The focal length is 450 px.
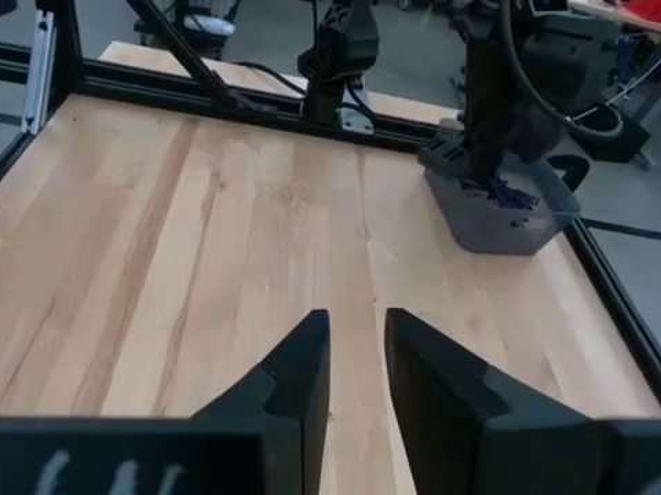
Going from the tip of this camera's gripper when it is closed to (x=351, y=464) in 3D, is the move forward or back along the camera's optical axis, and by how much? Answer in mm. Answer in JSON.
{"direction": "forward", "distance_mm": 238}

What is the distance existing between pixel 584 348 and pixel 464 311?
0.451ft

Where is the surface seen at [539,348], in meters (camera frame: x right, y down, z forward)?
(0.220, 0.107, 0.480)

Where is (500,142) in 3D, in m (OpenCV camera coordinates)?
(0.179, -0.112, 0.481)

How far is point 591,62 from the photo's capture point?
393 mm

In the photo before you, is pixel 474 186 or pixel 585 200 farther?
pixel 585 200

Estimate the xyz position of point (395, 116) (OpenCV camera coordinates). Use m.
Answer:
(0.103, -0.210, 0.718)

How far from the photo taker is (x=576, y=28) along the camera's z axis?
1.269 feet

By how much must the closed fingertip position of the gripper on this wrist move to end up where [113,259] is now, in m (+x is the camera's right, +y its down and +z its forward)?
(-0.218, -0.008, 0.317)

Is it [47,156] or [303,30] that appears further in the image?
[303,30]

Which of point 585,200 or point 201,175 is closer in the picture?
point 201,175

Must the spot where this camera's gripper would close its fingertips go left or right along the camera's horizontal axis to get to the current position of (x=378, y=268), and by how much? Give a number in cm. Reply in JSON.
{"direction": "right", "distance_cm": 4.7}

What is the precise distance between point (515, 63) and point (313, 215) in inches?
10.34

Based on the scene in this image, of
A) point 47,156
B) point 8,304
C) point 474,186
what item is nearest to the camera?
point 8,304

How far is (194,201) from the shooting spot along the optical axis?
0.510 meters

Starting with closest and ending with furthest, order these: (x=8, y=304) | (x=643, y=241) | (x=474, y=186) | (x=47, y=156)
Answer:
(x=8, y=304)
(x=47, y=156)
(x=474, y=186)
(x=643, y=241)

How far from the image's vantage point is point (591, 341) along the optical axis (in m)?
0.505

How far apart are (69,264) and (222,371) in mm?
183

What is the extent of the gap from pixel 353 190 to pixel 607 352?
1.138 ft

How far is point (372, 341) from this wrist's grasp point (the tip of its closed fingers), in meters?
0.334

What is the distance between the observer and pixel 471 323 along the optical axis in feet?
1.576

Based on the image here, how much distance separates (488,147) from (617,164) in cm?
271.0

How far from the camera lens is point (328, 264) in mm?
491

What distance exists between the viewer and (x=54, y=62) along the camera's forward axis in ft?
1.819

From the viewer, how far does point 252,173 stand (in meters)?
0.569

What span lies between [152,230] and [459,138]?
1.202 feet

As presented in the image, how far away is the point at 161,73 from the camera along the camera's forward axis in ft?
2.132
